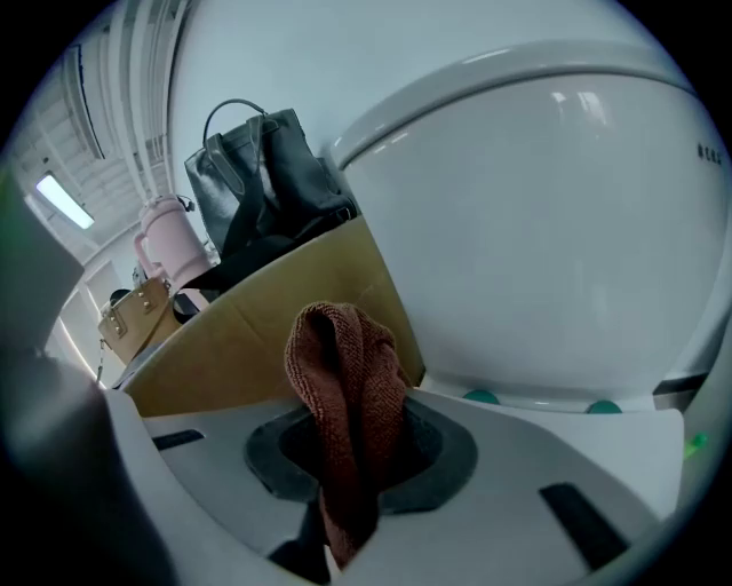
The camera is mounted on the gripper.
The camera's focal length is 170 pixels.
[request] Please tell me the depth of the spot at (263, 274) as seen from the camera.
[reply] 18.1 centimeters
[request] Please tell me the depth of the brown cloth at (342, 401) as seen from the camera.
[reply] 7.0 centimeters
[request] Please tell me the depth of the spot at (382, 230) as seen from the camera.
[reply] 15.1 centimeters
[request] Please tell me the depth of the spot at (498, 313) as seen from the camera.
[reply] 12.8 centimeters
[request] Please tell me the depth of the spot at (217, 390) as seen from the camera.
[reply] 13.6 centimeters
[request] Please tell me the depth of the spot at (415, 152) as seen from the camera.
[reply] 9.4 centimeters
